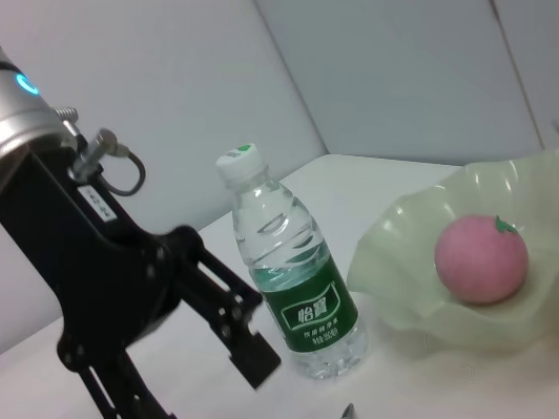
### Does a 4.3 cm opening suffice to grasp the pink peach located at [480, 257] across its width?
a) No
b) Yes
a)

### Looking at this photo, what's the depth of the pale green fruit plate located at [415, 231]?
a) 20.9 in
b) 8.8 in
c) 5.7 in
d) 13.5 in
a)

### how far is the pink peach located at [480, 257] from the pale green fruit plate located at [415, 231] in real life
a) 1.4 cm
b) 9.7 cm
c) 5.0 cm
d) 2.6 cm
b)

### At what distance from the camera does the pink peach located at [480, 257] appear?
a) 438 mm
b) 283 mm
a)

